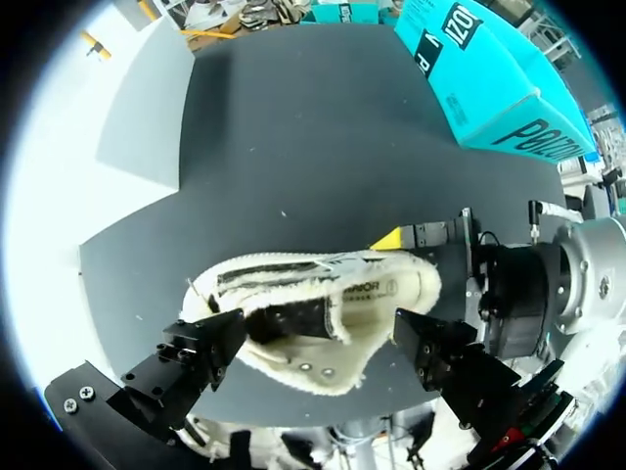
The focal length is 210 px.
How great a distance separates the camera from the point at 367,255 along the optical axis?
18.0cm

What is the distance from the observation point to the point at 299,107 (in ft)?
0.733

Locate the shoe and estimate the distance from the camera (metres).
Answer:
[314,307], 0.144 metres

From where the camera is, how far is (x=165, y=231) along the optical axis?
0.740ft

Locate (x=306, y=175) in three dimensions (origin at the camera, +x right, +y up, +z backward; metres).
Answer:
(-0.014, 0.073, -0.224)

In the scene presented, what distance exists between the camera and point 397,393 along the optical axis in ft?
0.721

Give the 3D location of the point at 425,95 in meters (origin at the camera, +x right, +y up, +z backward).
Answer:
(0.160, 0.217, -0.221)

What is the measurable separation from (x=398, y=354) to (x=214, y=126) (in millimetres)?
386

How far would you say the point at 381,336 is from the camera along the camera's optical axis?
16.1cm

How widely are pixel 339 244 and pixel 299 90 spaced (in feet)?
0.692

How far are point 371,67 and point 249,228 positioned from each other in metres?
0.294

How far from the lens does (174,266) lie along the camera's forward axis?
0.739 ft

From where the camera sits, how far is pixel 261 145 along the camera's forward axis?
225 millimetres

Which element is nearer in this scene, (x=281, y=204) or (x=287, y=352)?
(x=287, y=352)

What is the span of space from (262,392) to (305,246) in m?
0.213

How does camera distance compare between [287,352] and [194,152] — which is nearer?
[287,352]

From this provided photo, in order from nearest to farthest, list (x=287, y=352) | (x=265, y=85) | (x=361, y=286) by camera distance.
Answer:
(x=287, y=352) → (x=361, y=286) → (x=265, y=85)

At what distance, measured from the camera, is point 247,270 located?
17.0 cm
